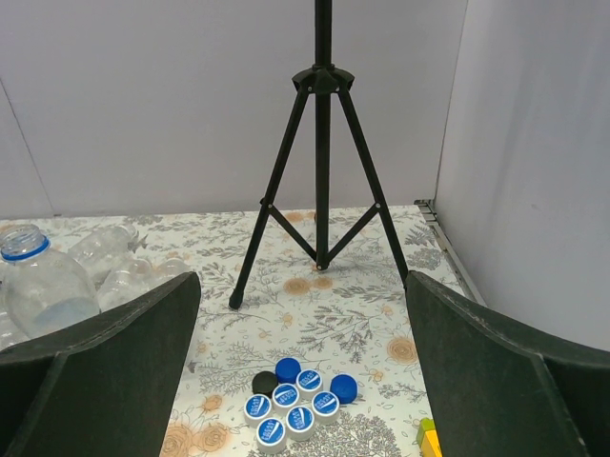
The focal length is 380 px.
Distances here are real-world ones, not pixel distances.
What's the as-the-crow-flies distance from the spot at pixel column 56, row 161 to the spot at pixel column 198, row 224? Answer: 29.9 centimeters.
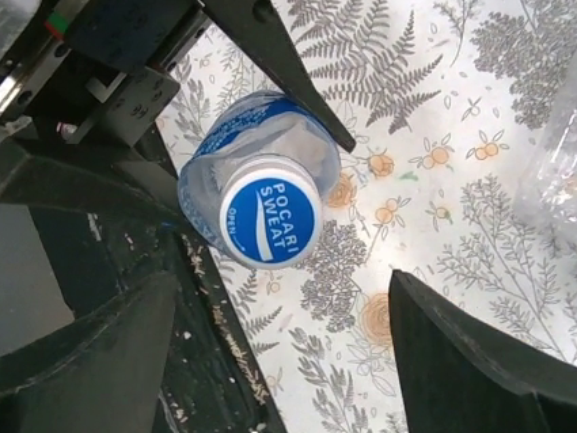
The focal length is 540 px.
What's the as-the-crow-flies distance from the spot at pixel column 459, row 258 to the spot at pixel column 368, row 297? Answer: 7.3 centimeters.
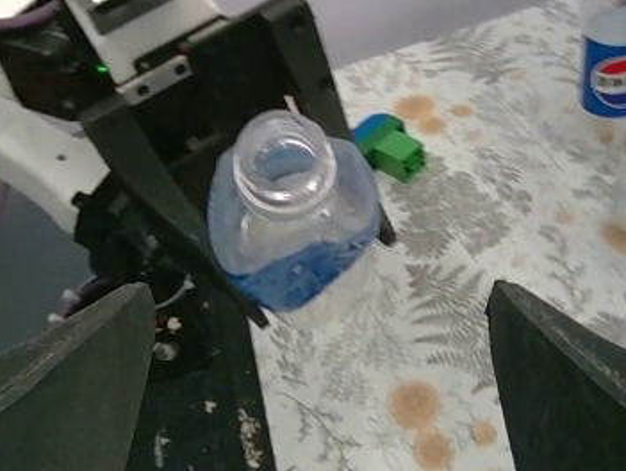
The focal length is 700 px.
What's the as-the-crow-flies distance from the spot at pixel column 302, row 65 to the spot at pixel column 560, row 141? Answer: 44.8 centimeters.
